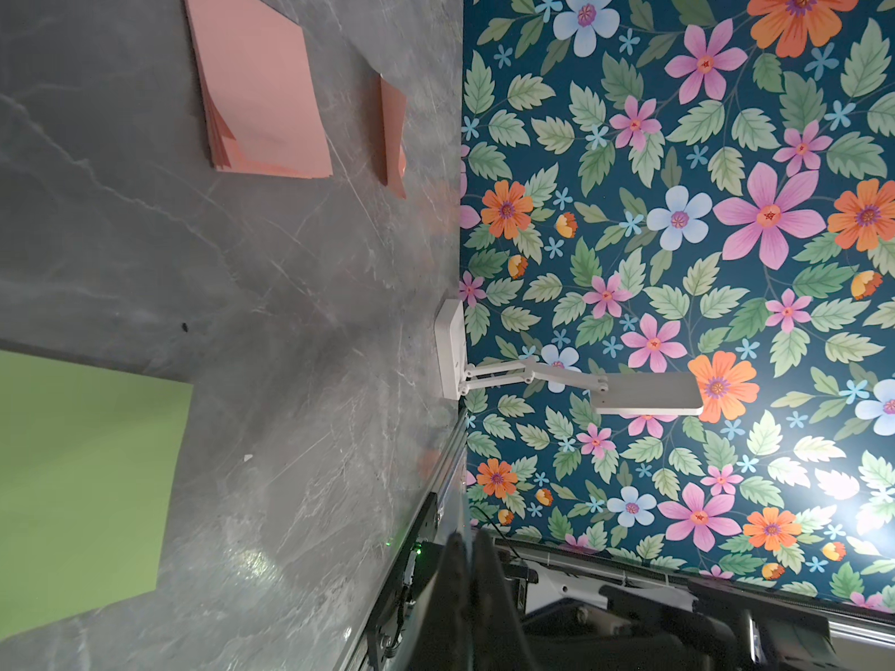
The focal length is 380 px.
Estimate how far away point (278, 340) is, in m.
0.22
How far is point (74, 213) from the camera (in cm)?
12.3
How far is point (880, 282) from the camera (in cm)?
54.1
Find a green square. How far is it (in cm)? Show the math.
Location: (70, 434)
Opposite edges: (74, 364), (74, 614)
Apparent size = 614 − 364 = 250 px
Actual size ≈ 8.5 cm
Distance = focal length × actual size / apparent size = 380 × 8.5 / 250 = 12.9 cm
